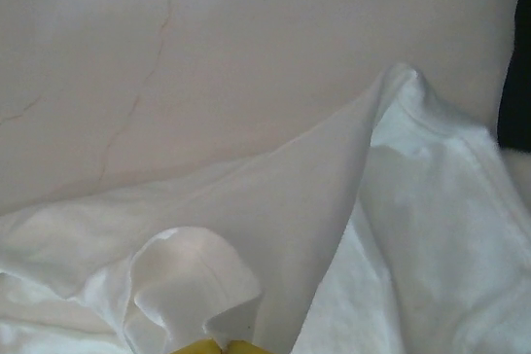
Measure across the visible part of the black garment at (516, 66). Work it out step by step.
Actual size ≈ 5.8 cm
Opposite edges: (516, 11), (516, 149)
Size in the image = 149 − 11 = 138 px
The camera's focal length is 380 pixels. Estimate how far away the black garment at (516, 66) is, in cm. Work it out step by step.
Depth = focal length × actual size ÷ size in the image = 380 × 5.8 ÷ 138 = 16.0 cm
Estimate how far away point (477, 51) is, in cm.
18.0
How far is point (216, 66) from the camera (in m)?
0.252
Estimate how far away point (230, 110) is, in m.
0.249
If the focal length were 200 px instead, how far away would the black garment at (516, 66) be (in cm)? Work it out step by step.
Depth = focal length × actual size ÷ size in the image = 200 × 5.8 ÷ 138 = 8.4 cm
